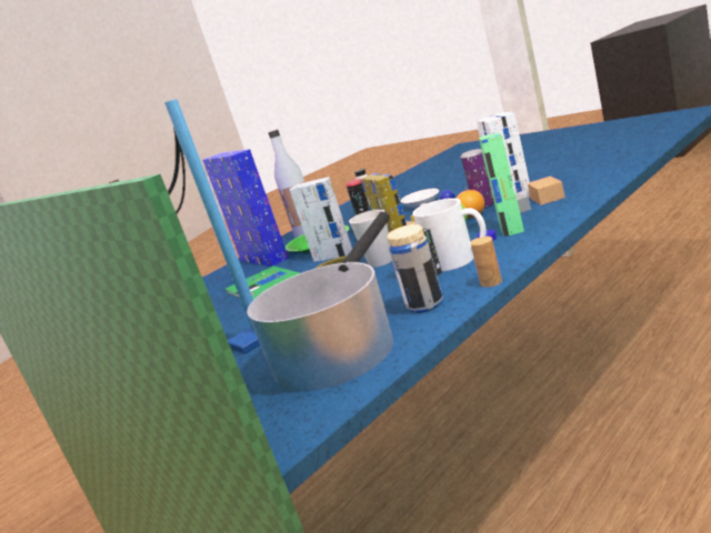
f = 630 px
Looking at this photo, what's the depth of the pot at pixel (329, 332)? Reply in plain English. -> 860mm or so.
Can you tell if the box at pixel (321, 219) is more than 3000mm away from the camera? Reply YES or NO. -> NO
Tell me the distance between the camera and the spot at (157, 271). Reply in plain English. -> I'd say 656mm.
